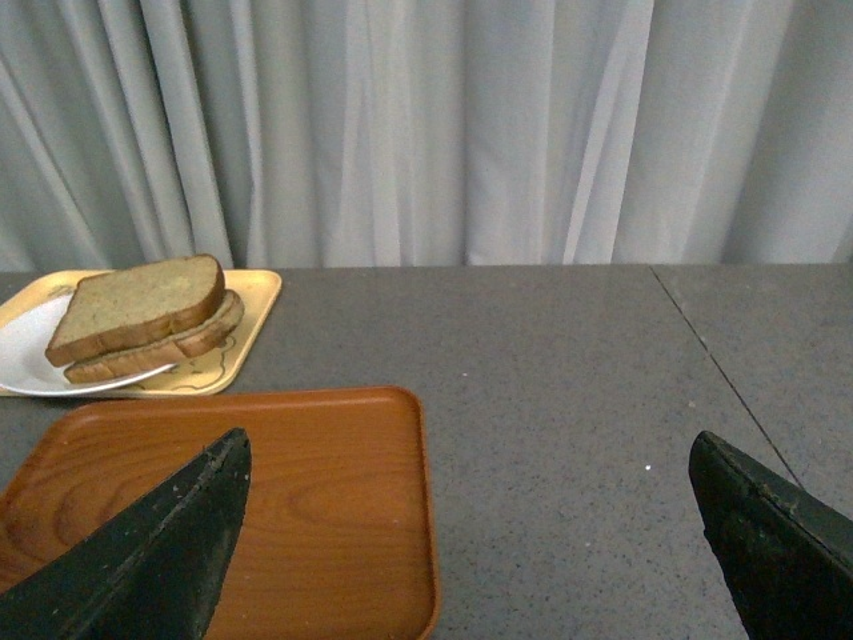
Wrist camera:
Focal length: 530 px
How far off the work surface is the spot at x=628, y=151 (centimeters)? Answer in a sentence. It's 15.8 cm up.
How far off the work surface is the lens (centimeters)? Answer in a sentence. The camera is at 31.6 cm.
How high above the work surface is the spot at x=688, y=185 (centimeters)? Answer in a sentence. It's 11.6 cm up.
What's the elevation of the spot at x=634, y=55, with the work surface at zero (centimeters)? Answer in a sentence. Its height is 25.4 cm.
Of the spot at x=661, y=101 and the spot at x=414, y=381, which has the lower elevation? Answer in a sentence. The spot at x=414, y=381 is lower.
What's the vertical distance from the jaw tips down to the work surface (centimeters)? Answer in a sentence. The drop is 24.2 cm.
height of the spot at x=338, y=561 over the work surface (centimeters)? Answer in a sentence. It's 0.0 cm up.
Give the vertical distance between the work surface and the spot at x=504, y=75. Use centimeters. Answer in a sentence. It's 23.6 cm up.
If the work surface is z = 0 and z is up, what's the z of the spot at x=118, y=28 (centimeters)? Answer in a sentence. Its height is 28.2 cm.
